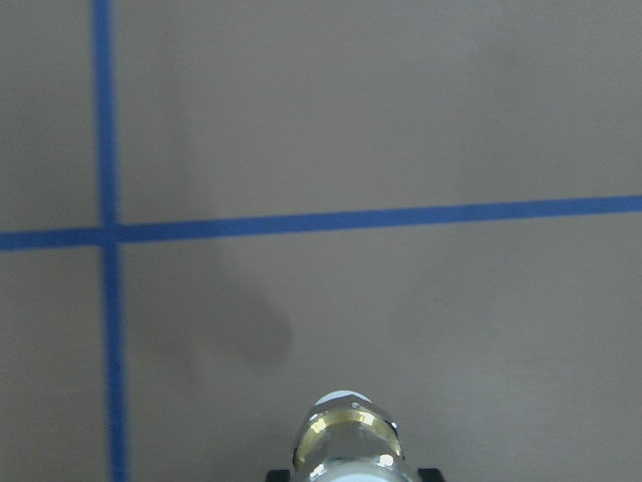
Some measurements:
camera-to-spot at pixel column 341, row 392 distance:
266 mm.
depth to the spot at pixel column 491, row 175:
276 mm.
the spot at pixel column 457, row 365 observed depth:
279 mm.
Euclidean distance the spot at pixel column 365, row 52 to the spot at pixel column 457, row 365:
190 mm.
